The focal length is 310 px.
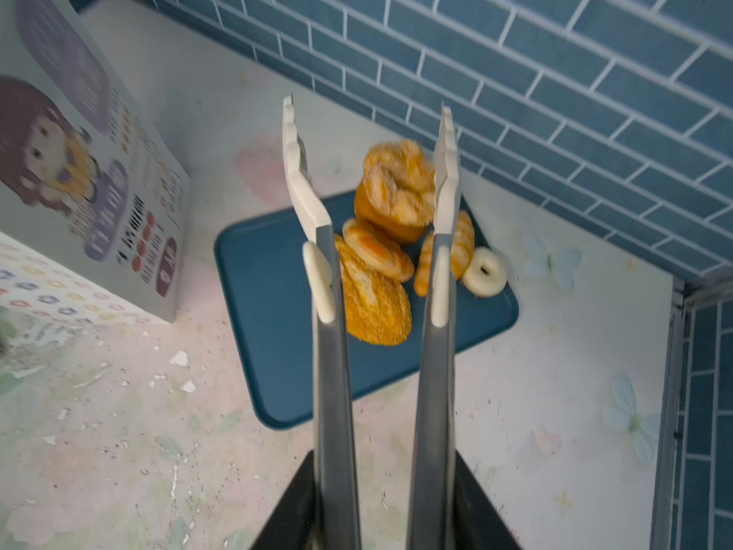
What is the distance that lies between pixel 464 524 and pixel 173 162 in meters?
0.503

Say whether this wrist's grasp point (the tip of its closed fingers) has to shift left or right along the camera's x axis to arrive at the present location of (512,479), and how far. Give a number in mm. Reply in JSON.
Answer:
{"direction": "right", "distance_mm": 182}

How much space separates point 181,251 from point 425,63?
1.403ft

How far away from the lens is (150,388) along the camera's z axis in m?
0.374

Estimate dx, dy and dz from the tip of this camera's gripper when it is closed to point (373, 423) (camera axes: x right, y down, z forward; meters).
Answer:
(0.007, 0.121, 0.290)

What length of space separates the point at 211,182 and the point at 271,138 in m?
0.122

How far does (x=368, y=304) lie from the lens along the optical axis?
37.4 cm

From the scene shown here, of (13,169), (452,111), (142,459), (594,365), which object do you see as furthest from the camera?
(452,111)

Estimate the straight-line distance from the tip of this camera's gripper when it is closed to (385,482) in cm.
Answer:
32.2

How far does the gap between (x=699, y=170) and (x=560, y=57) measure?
234 mm

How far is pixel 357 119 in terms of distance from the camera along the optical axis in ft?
1.847

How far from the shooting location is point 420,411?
7.5 centimetres

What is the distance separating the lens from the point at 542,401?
1.360ft

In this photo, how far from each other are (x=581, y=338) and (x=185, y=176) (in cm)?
63.2

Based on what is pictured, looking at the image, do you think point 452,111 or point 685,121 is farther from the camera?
point 452,111

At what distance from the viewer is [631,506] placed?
0.379 meters

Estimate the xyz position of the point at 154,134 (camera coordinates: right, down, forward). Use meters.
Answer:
(-0.256, -0.158, 0.393)

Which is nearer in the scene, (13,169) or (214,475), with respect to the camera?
(13,169)

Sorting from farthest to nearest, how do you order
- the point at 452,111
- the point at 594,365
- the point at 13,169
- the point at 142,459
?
the point at 452,111 > the point at 594,365 > the point at 142,459 > the point at 13,169

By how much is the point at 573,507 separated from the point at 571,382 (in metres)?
0.146

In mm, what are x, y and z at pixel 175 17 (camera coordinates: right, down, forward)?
(-367, -464, 635)

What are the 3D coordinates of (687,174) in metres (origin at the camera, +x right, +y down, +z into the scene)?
(0.432, -0.127, 0.404)

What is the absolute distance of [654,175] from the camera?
426 mm

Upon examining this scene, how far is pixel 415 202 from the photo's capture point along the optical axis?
0.396 meters

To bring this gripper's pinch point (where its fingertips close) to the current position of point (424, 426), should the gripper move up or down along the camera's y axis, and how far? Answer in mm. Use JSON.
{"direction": "up", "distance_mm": 20}

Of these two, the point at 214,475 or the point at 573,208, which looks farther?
the point at 573,208

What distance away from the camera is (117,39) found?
0.577 metres
